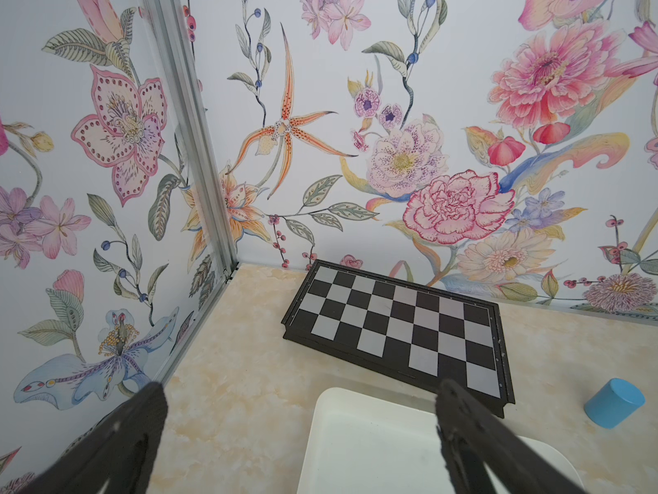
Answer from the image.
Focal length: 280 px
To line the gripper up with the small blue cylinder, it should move 361mm right and 208mm down.
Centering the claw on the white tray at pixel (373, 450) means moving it 84mm right and 268mm down.
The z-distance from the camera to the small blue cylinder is 317mm.
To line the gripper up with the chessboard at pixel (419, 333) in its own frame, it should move 174mm right and 212mm down.
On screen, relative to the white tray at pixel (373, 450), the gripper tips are higher.
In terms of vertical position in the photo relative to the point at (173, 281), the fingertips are further down.
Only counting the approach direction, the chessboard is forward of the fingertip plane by 246mm.
